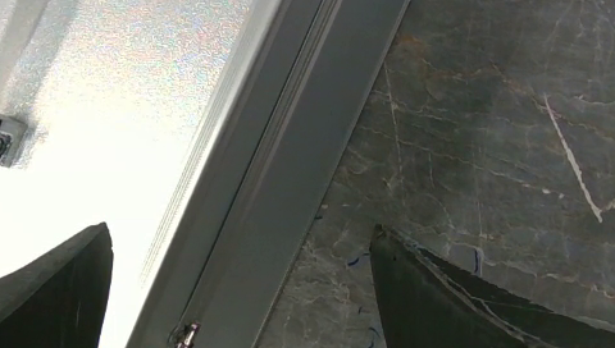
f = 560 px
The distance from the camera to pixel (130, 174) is 17 cm.
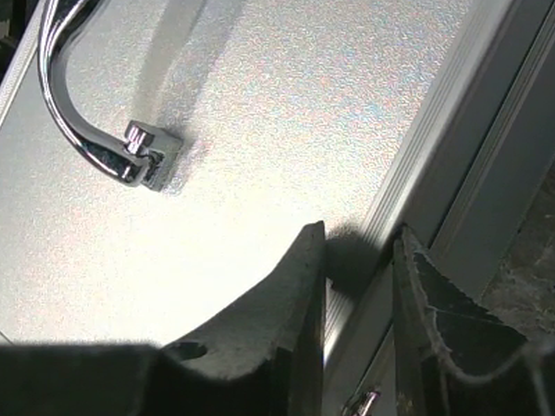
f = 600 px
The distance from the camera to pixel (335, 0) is 15 cm.
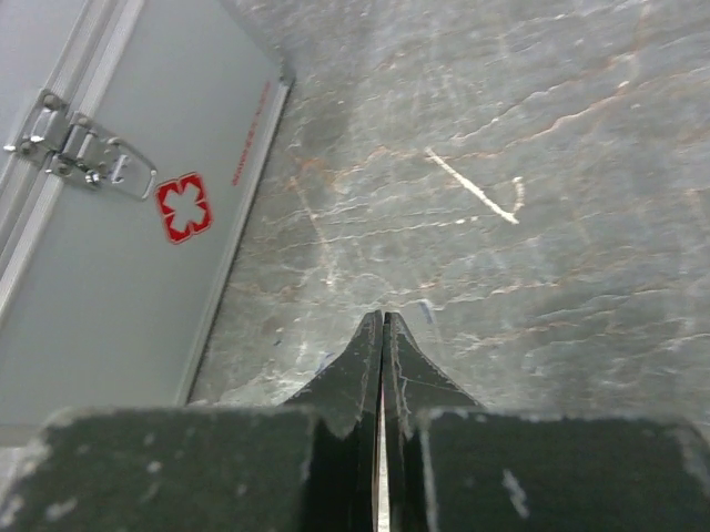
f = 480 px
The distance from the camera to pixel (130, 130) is 23 cm.
